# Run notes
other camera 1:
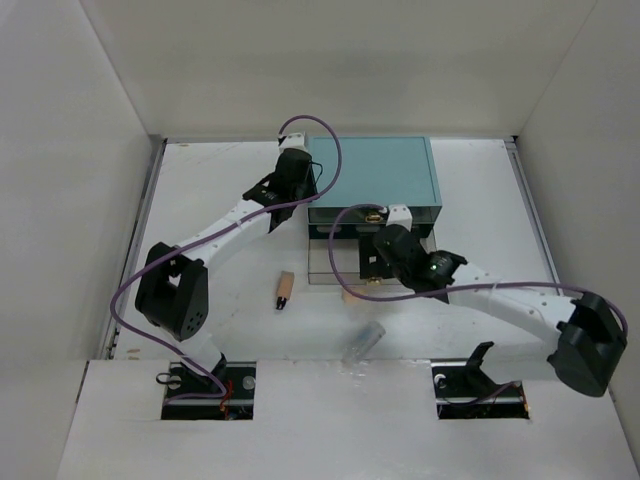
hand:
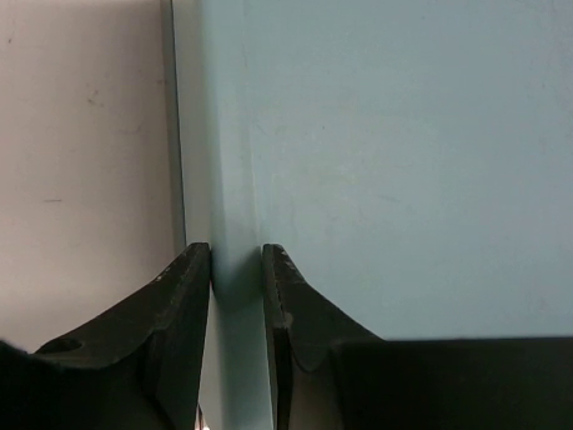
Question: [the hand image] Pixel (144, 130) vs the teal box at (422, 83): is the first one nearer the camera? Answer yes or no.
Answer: No

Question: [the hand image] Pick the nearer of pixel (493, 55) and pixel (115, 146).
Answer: Pixel (493, 55)

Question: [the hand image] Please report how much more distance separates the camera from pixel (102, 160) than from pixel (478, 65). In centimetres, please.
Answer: About 8.9 cm

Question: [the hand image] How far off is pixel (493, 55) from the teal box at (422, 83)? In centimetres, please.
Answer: About 3.6 cm

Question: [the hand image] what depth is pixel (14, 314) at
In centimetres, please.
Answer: About 27.3 cm

